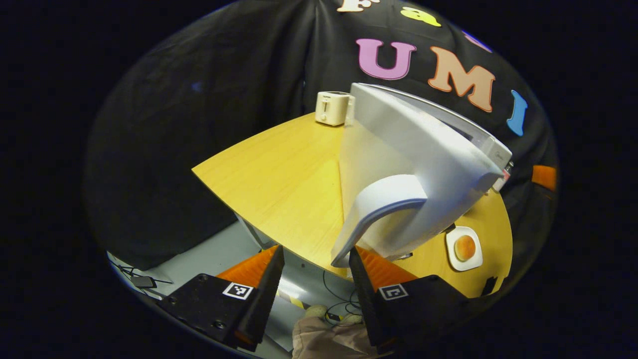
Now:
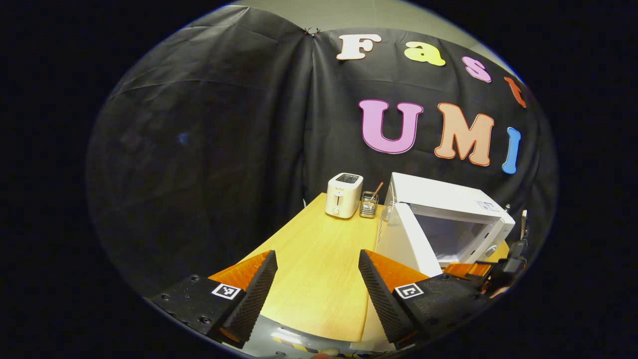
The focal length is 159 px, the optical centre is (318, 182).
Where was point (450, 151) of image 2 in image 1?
[446, 86]
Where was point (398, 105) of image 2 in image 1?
[392, 43]
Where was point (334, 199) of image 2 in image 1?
[322, 106]
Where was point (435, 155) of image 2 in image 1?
[429, 85]
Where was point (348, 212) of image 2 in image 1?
[335, 119]
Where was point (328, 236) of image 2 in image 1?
[309, 137]
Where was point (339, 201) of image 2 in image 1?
[326, 107]
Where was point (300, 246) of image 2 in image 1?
[280, 141]
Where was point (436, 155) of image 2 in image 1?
[430, 85]
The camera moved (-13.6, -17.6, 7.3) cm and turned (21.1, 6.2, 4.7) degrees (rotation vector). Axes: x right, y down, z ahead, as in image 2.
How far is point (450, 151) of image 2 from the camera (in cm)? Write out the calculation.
Same point in image 1: (446, 86)
Lens distortion: too large to triangulate
Depth ≈ 53.8 cm
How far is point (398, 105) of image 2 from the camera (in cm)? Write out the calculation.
Same point in image 1: (392, 43)
Lens distortion: too large to triangulate
Depth ≈ 60.6 cm
